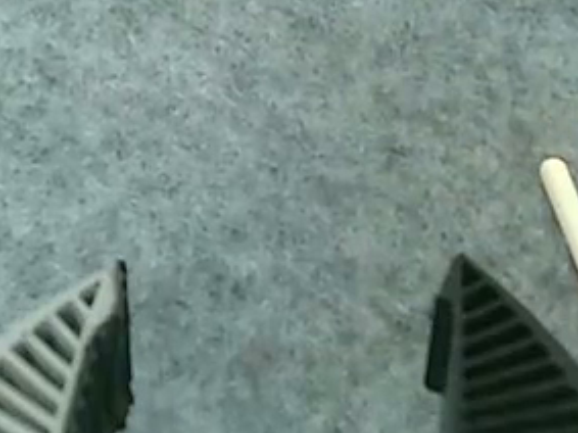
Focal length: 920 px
Okay, the point at (27, 284) versus the point at (491, 156): which one's closer to the camera? the point at (27, 284)
what depth is the point at (139, 203) at 6.5 inches
Which one is closer up, the point at (507, 380) or the point at (166, 184)? the point at (507, 380)
How long would a straight line from the point at (491, 156) to the point at (27, 284) be? 3.8 inches
